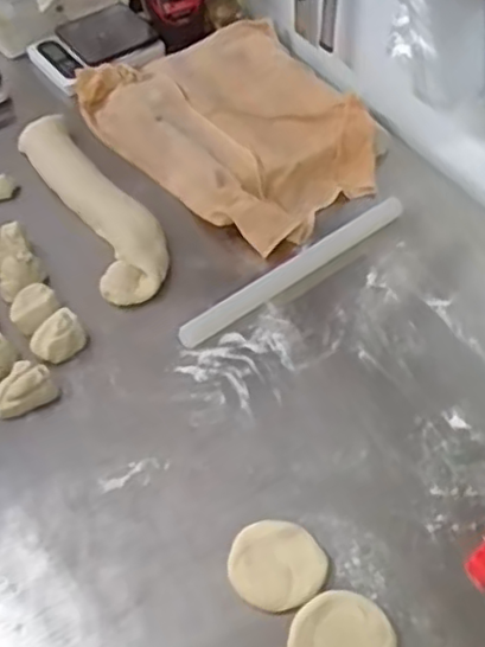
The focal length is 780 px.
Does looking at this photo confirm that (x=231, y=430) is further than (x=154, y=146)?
No

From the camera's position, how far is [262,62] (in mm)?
1128

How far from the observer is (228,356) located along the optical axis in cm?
85.4

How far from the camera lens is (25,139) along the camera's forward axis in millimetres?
1103

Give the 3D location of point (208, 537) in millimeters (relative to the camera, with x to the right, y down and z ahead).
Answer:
(-32, 201, 719)

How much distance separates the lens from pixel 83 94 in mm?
1144

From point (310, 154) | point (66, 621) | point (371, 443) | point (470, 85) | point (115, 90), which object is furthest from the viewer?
point (115, 90)

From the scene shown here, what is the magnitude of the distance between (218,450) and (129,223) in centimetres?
31.9

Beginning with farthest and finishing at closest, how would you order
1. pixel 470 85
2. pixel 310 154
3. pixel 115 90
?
pixel 115 90 > pixel 310 154 > pixel 470 85

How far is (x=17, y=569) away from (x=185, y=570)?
6.25 inches

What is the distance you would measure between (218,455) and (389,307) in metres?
0.264

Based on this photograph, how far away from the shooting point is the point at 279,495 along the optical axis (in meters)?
0.753

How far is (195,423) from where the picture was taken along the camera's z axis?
0.810m

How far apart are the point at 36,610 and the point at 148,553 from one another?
0.110 m

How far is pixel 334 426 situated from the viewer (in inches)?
31.32

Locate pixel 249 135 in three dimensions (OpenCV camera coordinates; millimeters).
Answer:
(10, -248, 1044)

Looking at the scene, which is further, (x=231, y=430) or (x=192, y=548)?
(x=231, y=430)

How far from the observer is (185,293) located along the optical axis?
96.1cm

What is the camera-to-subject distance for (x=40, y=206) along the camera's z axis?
1046mm

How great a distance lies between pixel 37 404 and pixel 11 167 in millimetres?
425

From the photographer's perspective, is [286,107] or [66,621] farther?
[286,107]

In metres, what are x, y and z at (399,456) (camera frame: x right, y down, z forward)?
(0.156, 0.133, 0.760)

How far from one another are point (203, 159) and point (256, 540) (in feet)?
1.691
